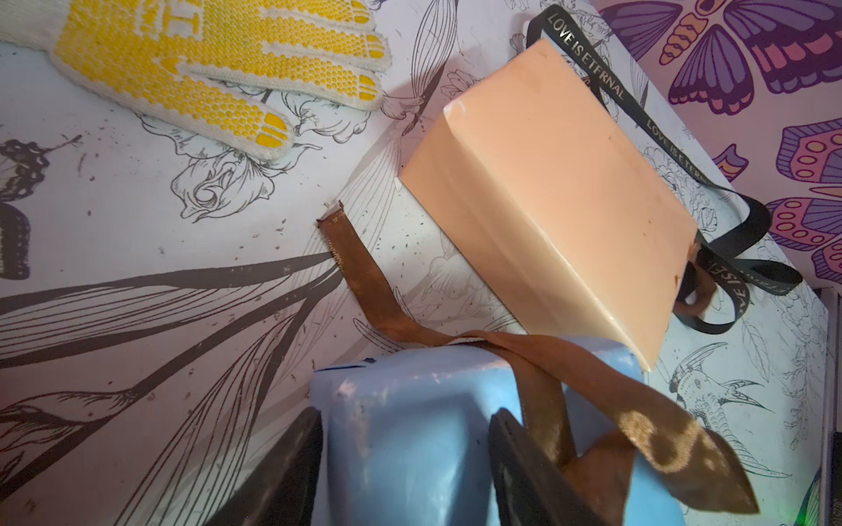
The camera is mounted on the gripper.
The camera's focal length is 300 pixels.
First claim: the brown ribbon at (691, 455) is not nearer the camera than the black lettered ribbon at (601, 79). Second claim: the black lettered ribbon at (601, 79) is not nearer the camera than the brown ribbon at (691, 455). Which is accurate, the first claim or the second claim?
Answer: The second claim.
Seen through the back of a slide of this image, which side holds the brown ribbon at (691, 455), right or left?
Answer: Left.
